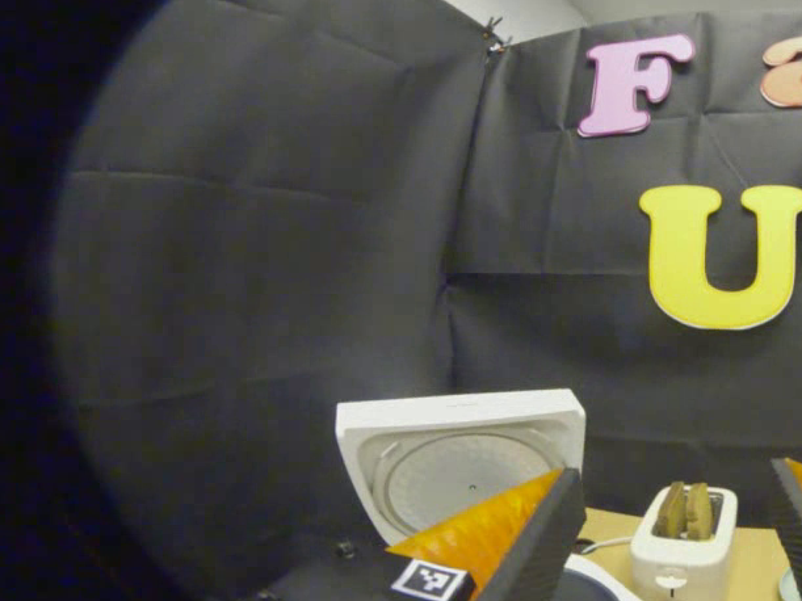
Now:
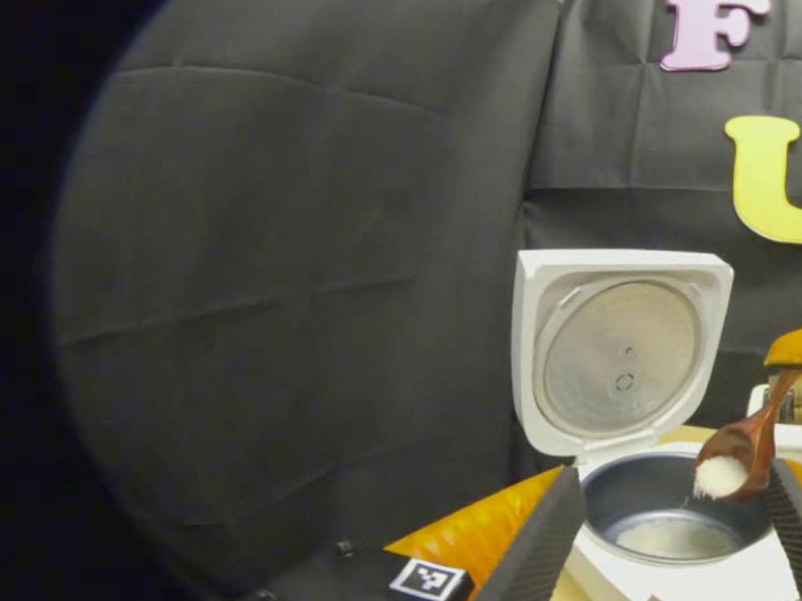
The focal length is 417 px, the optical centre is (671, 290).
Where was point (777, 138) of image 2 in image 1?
[696, 210]
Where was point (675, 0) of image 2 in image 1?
[595, 53]
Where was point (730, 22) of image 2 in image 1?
[650, 75]
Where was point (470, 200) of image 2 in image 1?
[388, 288]
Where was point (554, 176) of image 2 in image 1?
[473, 260]
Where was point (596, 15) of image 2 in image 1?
[519, 75]
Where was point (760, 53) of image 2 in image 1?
[681, 108]
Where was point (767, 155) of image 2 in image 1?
[684, 231]
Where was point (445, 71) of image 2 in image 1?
[355, 156]
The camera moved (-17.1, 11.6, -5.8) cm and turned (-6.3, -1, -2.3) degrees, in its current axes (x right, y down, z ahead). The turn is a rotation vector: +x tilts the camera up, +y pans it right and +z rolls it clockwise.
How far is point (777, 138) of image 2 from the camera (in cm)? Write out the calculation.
In image 1: (696, 210)
Lens distortion: too large to triangulate
Depth ≈ 91.1 cm
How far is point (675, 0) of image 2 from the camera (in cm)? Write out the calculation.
In image 1: (595, 53)
Lens distortion: too large to triangulate
Depth ≈ 96.6 cm
